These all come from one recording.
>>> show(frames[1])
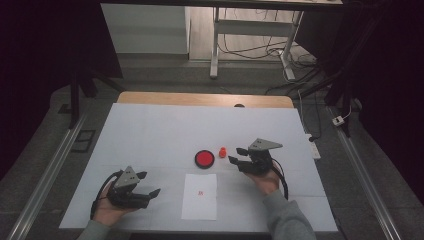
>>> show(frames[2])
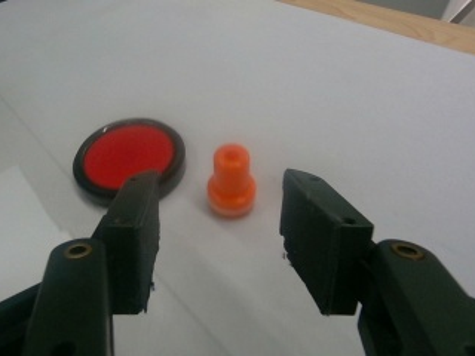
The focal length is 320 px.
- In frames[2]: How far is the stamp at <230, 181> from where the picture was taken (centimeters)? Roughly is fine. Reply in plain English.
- The stamp at <230, 181> appears at a camera distance of 17 centimetres.
